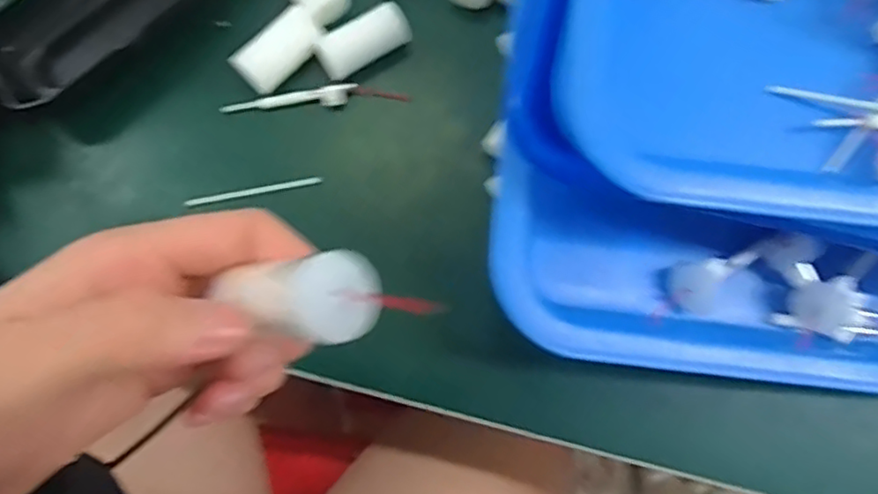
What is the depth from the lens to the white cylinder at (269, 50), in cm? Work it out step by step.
Edge pixels: (244, 80), (314, 21)
Actual size across the line of sight ~ 4.4 cm
Size in the image = sqrt((314 - 244)**2 + (80 - 21)**2) = 92 px
Focal length ~ 640 px
Distance = focal length * actual size / size in the image = 640 * 4.4 / 92 = 30.6 cm
